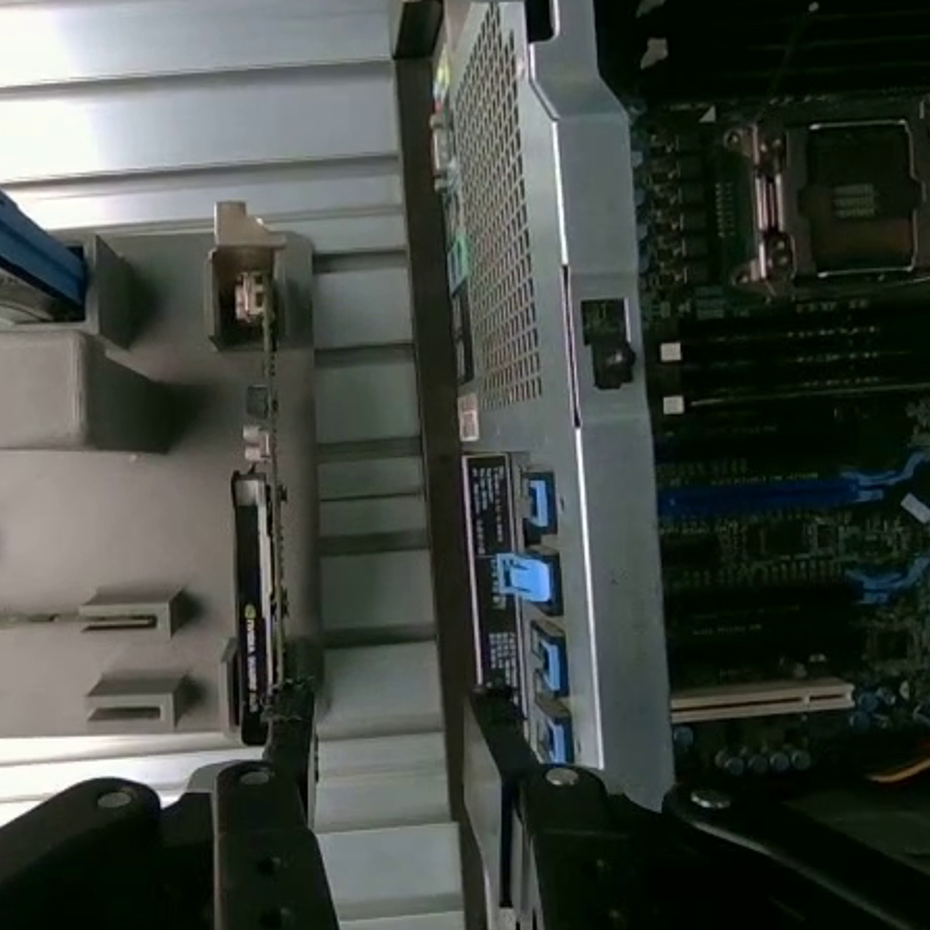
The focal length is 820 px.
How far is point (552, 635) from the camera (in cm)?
20.6
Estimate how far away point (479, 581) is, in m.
0.331
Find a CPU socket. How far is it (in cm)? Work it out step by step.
Pixel: (854, 186)
Edges: (846, 106), (855, 275)
Apparent size = √((855 - 846)² + (275 - 106)²) = 169 px
Real size ≈ 6.7 cm
Distance from the camera = focal length × real size / apparent size = 820 × 6.7 / 169 = 32.5 cm
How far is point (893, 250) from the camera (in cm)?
32.5
